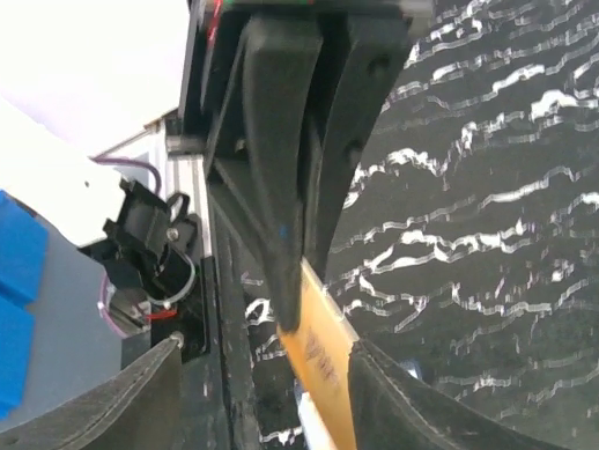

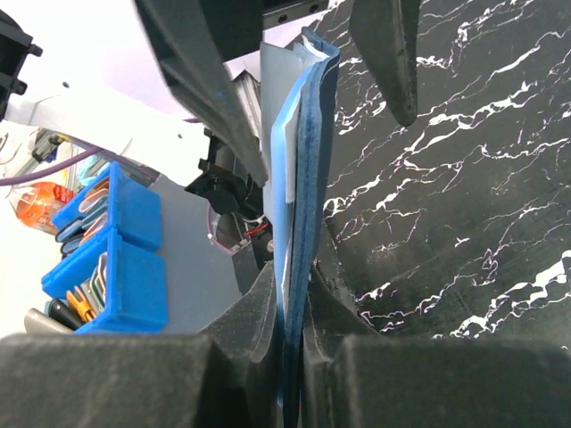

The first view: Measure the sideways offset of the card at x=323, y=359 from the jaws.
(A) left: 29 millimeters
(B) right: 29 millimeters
(B)
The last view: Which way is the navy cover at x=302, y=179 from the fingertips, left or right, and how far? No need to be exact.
right: 9 millimeters
